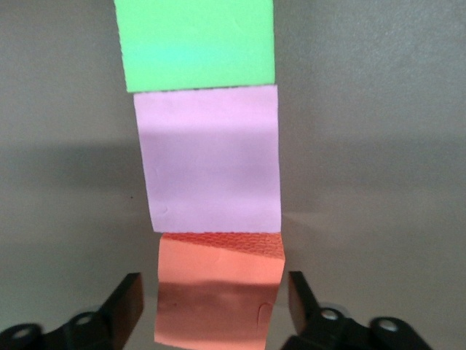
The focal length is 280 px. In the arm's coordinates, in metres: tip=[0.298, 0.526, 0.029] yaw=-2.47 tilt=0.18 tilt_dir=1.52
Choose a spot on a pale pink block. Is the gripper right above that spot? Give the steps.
Pale pink block: pixel (209, 141)
Spot straight below the gripper: (216, 278)
Gap right in the picture ≈ 0.004 m
Gap up in the picture ≈ 0.082 m
Picture right, in the arm's axes = (cos(yaw), sin(yaw)) = (cos(-2.47), sin(-2.47)) = (-0.783, -0.622)
Picture up, in the arm's axes = (-sin(yaw), cos(yaw)) = (0.622, -0.783)
Move = gap right · picture right + gap up · picture up = 0.004 · (-0.783, -0.622) + 0.082 · (0.622, -0.783) = (0.048, -0.067) m
Target = tip + move = (0.298, 0.526) + (0.048, -0.067) = (0.346, 0.459) m
Length of the move = √(0.048² + (-0.067)²) = 0.082 m
Lined up (within 0.02 m)? 0.082 ≥ 0.02, so no
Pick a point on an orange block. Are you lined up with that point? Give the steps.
Orange block: pixel (219, 278)
Spot straight below the gripper: (216, 278)
Gap right in the picture ≈ 0.006 m
Gap up in the picture ≈ 0.014 m
Picture right, in the arm's axes = (cos(yaw), sin(yaw)) = (cos(-2.47), sin(-2.47)) = (-0.783, -0.622)
Picture up, in the arm's axes = (-sin(yaw), cos(yaw)) = (0.622, -0.783)
Move = gap right · picture right + gap up · picture up = 0.006 · (-0.783, -0.622) + 0.014 · (0.622, -0.783) = (0.004, -0.015) m
Target = tip + move = (0.298, 0.526) + (0.004, -0.015) = (0.302, 0.511) m
Length of the move = √(0.004² + (-0.015)²) = 0.016 m
Lined up (within 0.02 m)? 0.016 < 0.02, so yes
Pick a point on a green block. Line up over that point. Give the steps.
Green block: pixel (182, 44)
Spot straight below the gripper: (216, 278)
Gap right in the picture ≈ -0.004 m
Gap up in the picture ≈ 0.121 m
Picture right, in the arm's axes = (cos(yaw), sin(yaw)) = (cos(-2.47), sin(-2.47)) = (-0.783, -0.622)
Picture up, in the arm's axes = (-sin(yaw), cos(yaw)) = (0.622, -0.783)
Move = gap right · picture right + gap up · picture up = -0.004 · (-0.783, -0.622) + 0.121 · (0.622, -0.783) = (0.078, -0.092) m
Target = tip + move = (0.298, 0.526) + (0.078, -0.092) = (0.376, 0.434) m
Length of the move = √(0.078² + (-0.092)²) = 0.121 m
Lined up already (within 0.02 m)? 0.121 ≥ 0.02, so no
